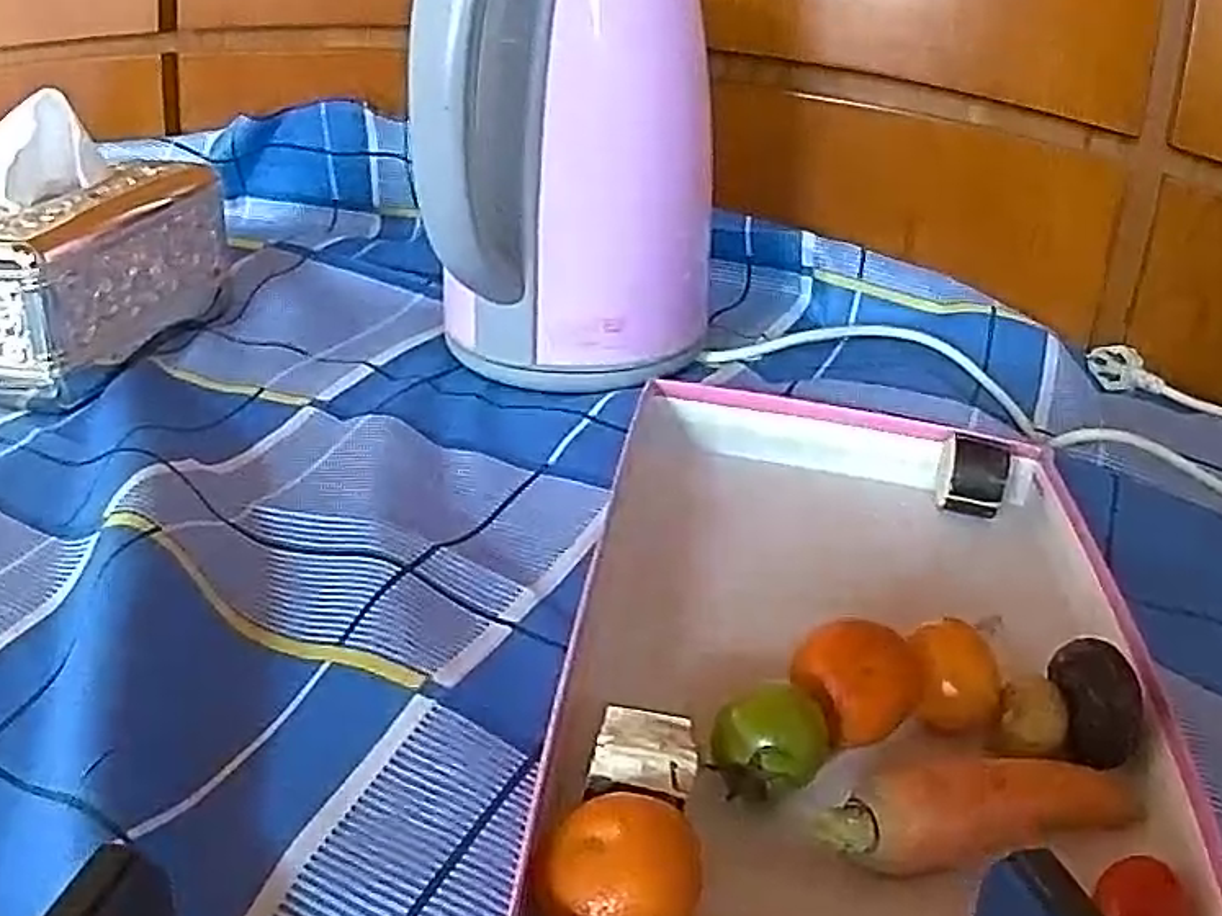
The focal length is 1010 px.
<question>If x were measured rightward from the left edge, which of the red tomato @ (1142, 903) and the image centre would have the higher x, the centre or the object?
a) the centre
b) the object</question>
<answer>b)</answer>
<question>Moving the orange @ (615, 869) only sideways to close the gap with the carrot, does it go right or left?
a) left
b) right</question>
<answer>b)</answer>
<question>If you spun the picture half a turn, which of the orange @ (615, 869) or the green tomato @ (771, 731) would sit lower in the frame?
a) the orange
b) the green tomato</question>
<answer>b)</answer>
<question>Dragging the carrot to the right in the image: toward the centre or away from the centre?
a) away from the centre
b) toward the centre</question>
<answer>a)</answer>
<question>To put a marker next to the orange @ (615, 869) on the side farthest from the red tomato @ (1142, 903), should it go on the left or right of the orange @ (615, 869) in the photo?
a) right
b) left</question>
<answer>b)</answer>
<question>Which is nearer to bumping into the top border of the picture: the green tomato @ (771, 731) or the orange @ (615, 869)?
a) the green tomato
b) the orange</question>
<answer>a)</answer>
